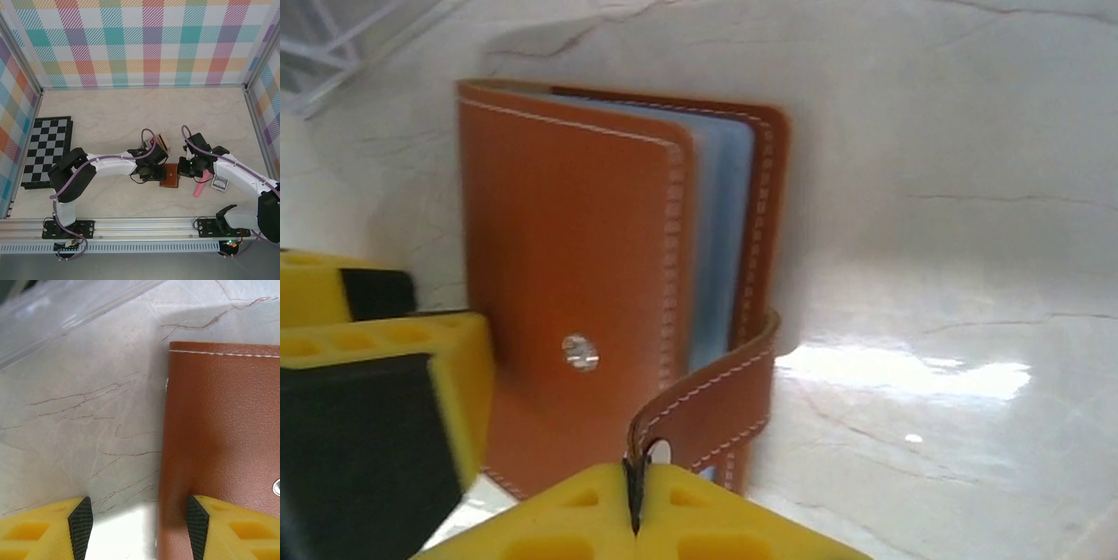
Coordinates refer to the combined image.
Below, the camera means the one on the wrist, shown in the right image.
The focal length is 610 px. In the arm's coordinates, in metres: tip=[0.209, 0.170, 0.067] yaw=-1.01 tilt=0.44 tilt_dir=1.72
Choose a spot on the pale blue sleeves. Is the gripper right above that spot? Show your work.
Pale blue sleeves: at (719, 206)
Spot straight below the gripper: (673, 442)
Gap right in the picture ≈ 0.000 m
Gap up in the picture ≈ 0.038 m
Picture right, in the arm's axes = (cos(yaw), sin(yaw)) = (cos(-1.01), sin(-1.01)) = (0.532, -0.847)
Picture up, in the arm's axes = (-sin(yaw), cos(yaw)) = (0.847, 0.532)
Move = gap right · picture right + gap up · picture up = 0.000 · (0.532, -0.847) + 0.038 · (0.847, 0.532) = (0.032, 0.020) m
Target = tip + move = (0.209, 0.170) + (0.032, 0.020) = (0.241, 0.190) m
Length of the move = √(0.032² + 0.020²) = 0.038 m
Lined up (within 0.02 m)? 0.038 ≥ 0.02, so no
